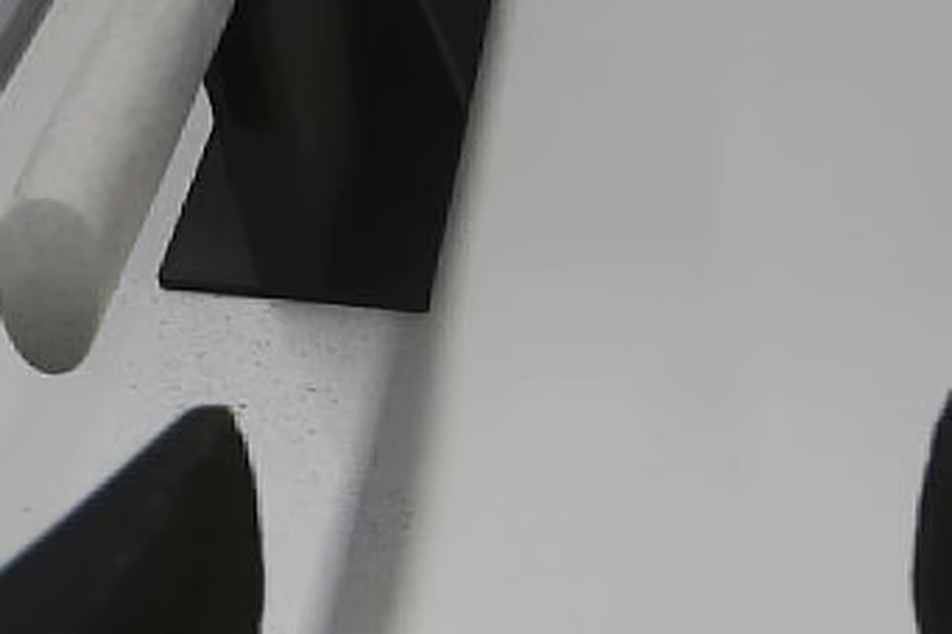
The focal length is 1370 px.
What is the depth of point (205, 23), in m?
0.28
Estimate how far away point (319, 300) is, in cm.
40.1
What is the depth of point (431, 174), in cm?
42.8
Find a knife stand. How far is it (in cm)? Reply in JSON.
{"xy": [341, 15], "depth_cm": 38.4}
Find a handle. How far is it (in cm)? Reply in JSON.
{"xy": [140, 90], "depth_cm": 25.3}
